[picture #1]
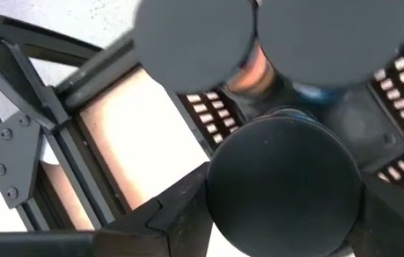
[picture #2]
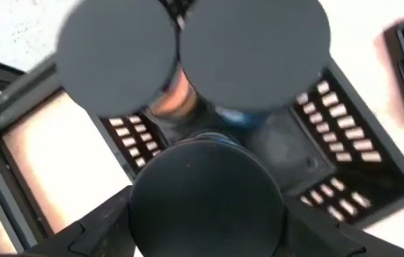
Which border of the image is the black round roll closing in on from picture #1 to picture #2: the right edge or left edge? Left edge.
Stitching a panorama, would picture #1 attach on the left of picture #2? Yes.
